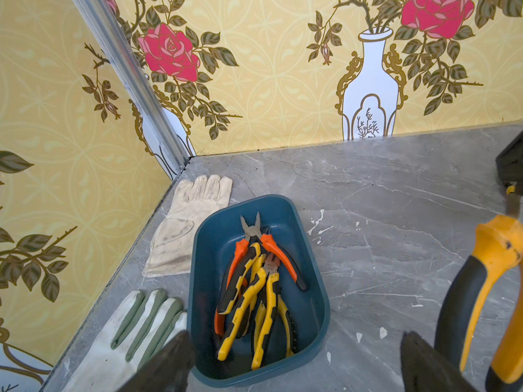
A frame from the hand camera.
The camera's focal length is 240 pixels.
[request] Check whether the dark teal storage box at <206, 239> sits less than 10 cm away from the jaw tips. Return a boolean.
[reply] false
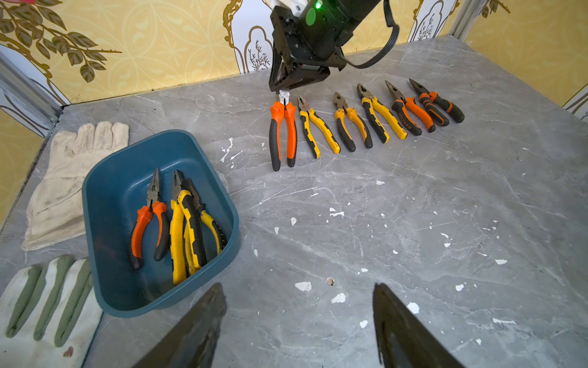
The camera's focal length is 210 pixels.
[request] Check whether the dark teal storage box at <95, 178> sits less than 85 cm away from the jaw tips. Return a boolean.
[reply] true
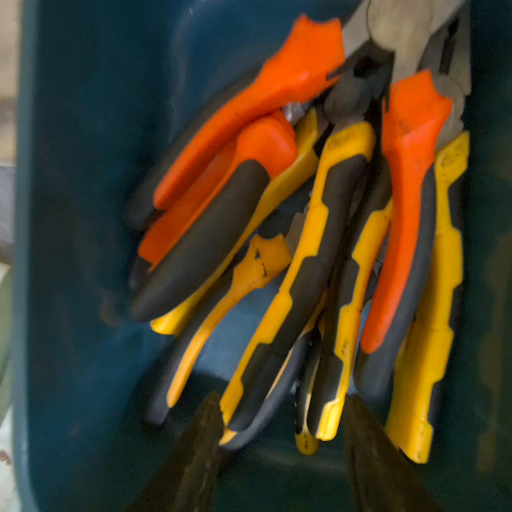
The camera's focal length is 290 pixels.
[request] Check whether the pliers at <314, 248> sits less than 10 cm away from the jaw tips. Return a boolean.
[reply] true
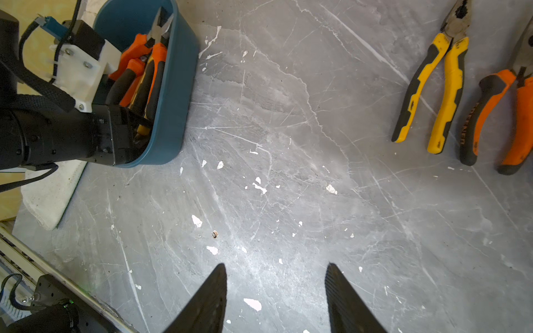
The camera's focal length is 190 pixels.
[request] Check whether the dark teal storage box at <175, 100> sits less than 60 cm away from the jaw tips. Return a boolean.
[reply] true
